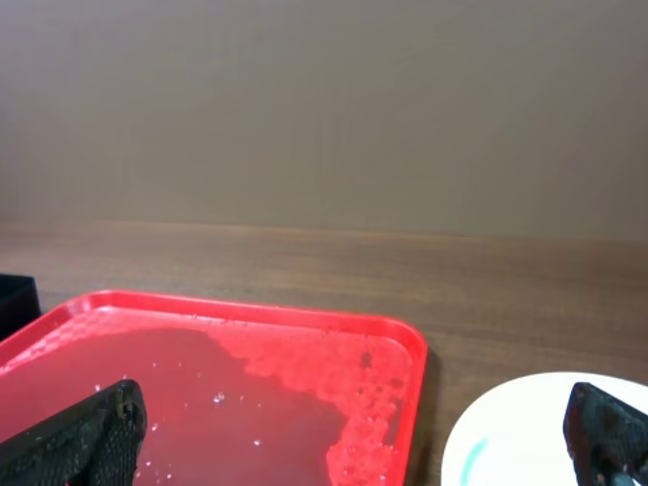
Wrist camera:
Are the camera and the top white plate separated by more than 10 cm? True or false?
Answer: true
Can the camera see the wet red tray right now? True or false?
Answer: true
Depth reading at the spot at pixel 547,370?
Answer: 35 cm
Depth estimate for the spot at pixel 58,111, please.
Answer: 74 cm
